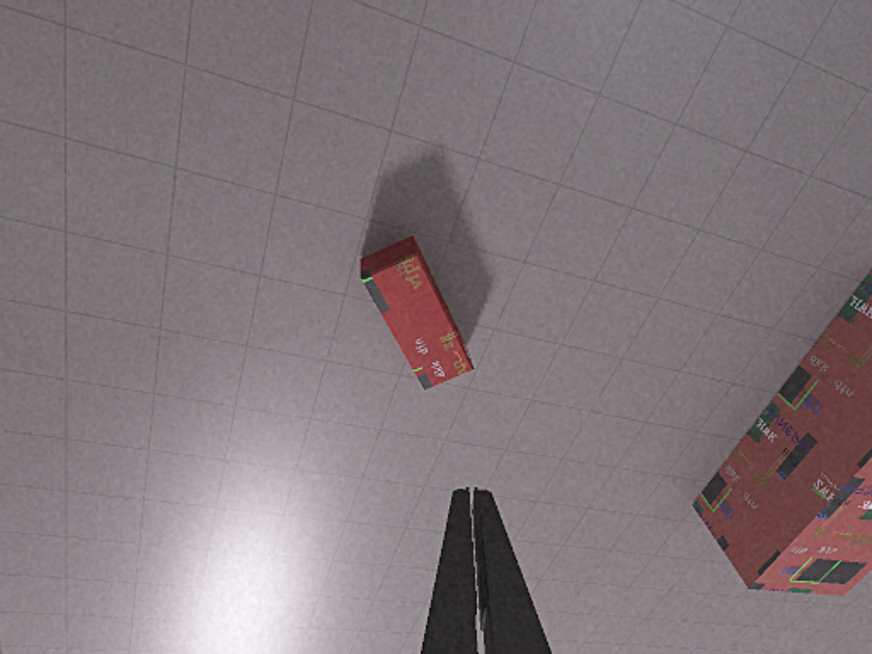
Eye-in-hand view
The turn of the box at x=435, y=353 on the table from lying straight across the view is 67 deg.
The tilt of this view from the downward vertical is 32 deg.
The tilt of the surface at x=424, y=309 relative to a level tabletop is 0 deg.
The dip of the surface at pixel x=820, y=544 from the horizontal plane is 0 deg.
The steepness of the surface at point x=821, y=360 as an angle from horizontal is 90 deg.
